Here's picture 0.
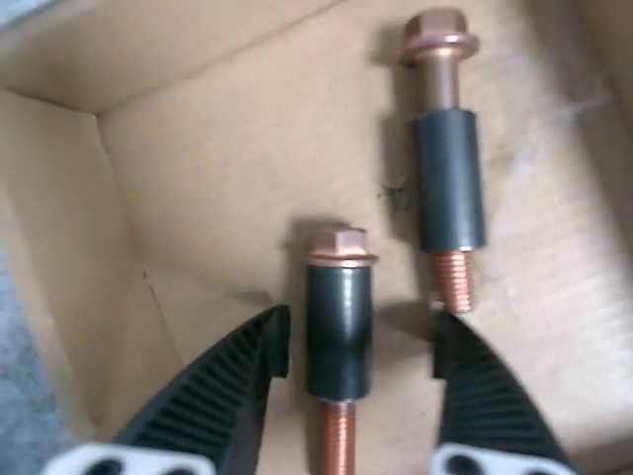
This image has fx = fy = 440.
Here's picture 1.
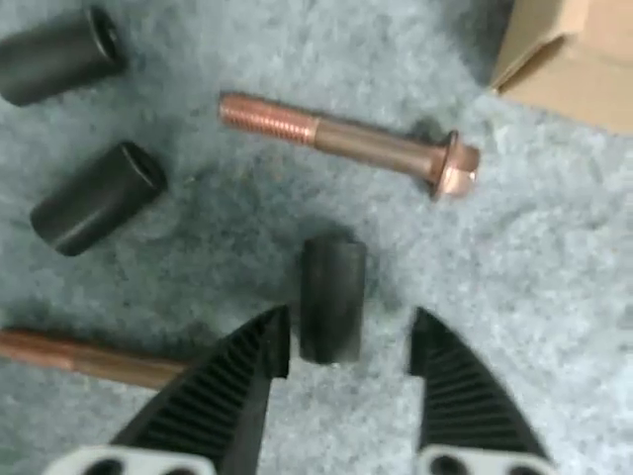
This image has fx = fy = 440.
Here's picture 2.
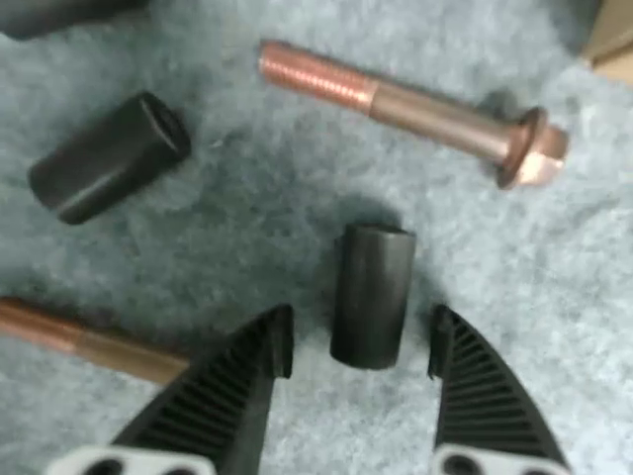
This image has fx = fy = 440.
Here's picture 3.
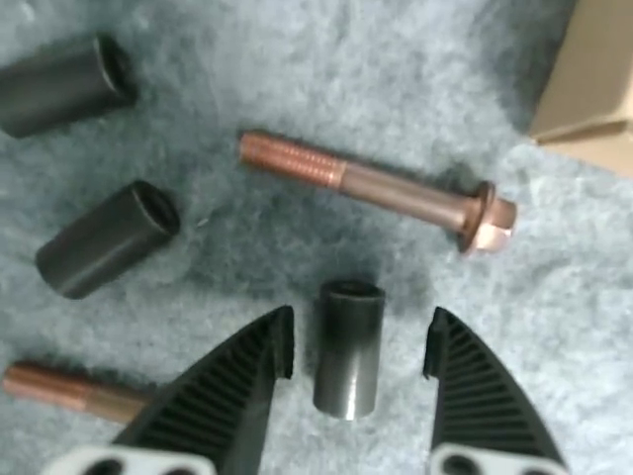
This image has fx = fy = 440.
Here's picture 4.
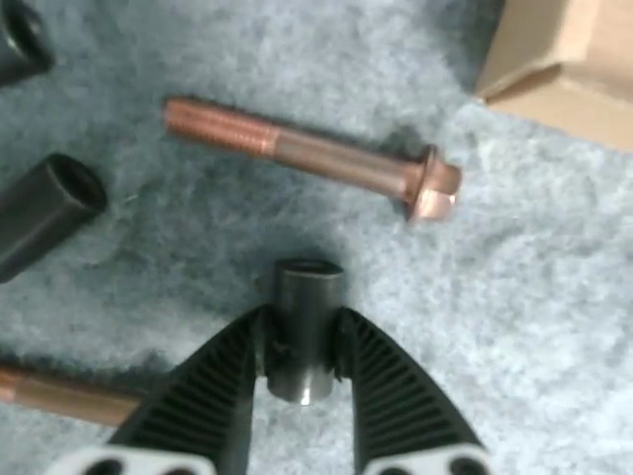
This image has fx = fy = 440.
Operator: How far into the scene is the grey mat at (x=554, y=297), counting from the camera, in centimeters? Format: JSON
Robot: {"result_cm": 11.8}
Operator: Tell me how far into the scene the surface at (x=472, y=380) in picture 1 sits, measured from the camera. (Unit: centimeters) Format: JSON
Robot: {"result_cm": 9.4}
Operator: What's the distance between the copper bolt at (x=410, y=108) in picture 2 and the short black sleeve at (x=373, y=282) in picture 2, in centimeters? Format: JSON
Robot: {"result_cm": 4.1}
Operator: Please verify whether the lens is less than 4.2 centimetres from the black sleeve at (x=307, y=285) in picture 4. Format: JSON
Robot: {"result": false}
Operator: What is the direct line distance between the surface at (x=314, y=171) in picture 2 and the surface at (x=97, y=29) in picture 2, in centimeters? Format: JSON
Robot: {"result_cm": 6.3}
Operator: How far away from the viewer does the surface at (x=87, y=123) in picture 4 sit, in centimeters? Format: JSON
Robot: {"result_cm": 11.3}
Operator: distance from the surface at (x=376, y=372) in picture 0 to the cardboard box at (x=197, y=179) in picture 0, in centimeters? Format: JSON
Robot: {"result_cm": 8.1}
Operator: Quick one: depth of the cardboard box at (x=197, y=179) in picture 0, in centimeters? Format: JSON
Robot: {"result_cm": 14.0}
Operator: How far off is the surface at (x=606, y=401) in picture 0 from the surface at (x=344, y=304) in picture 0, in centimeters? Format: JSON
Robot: {"result_cm": 7.9}
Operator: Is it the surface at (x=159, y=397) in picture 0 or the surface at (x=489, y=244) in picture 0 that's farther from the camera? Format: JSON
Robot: {"result": "surface at (x=489, y=244) in picture 0"}
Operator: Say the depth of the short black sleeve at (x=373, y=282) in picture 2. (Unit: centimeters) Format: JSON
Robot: {"result_cm": 10.4}
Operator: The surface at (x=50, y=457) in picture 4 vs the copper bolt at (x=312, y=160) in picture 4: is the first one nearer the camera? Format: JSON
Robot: {"result": false}
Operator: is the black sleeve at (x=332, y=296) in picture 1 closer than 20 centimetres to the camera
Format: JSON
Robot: {"result": true}
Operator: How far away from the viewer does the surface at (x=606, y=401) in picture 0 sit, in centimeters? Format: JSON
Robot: {"result_cm": 12.5}
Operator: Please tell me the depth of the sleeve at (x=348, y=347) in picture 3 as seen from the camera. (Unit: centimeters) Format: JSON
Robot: {"result_cm": 11.5}
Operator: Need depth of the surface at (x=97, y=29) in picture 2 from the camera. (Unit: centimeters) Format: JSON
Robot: {"result_cm": 10.9}
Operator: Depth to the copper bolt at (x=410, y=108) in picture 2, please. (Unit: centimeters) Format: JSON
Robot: {"result_cm": 10.3}
